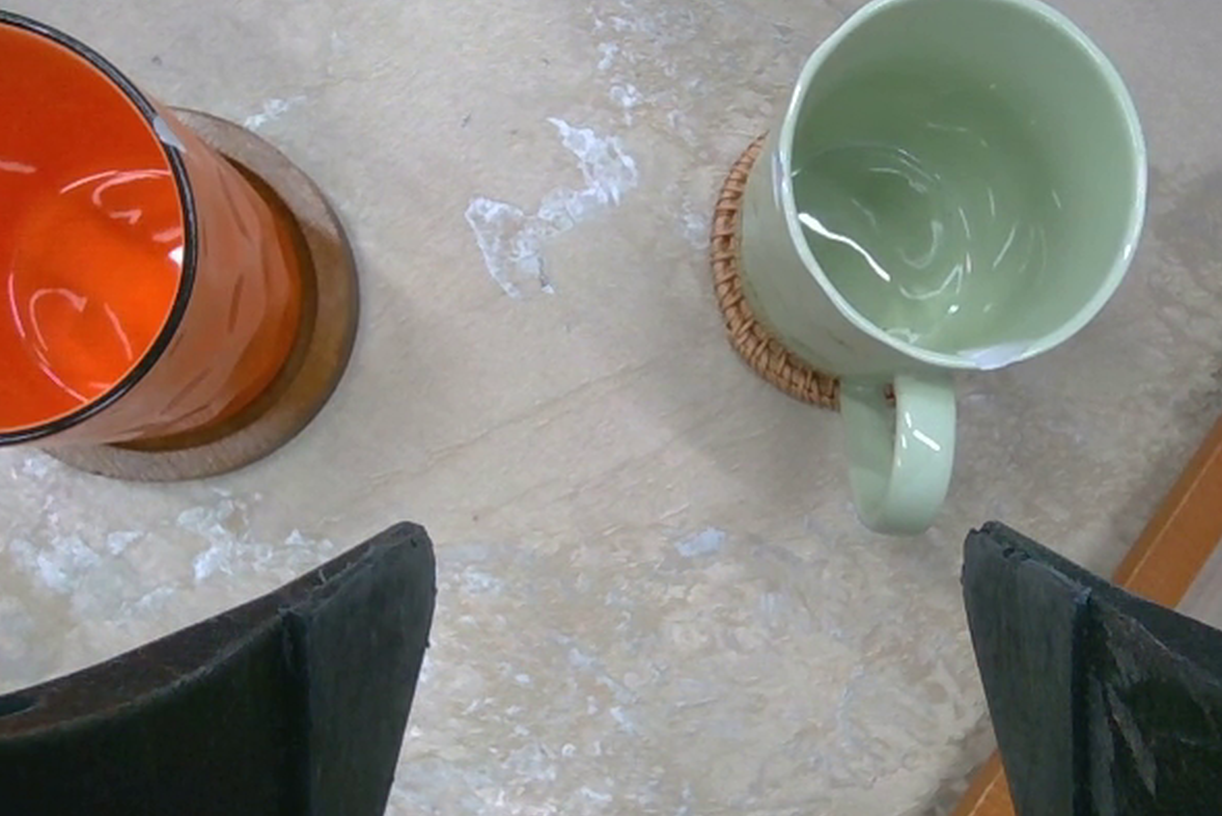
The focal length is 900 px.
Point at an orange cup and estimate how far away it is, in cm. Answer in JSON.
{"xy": [59, 258], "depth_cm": 24.9}
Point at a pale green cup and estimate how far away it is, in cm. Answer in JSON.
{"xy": [945, 189], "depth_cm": 27.9}
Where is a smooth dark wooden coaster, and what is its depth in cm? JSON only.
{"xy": [216, 449], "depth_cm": 26.4}
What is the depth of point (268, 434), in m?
0.266
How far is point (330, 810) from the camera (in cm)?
10.8
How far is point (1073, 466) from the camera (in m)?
0.306
